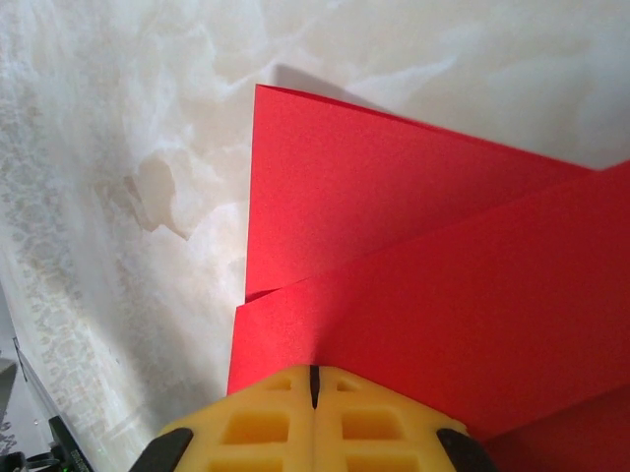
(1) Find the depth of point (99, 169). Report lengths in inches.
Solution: approx. 6 inches
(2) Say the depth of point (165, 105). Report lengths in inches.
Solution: approx. 4 inches
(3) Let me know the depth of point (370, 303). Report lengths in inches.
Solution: approx. 3 inches
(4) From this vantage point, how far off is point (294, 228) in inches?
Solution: approx. 3 inches
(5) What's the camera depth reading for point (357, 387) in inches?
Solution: approx. 3 inches
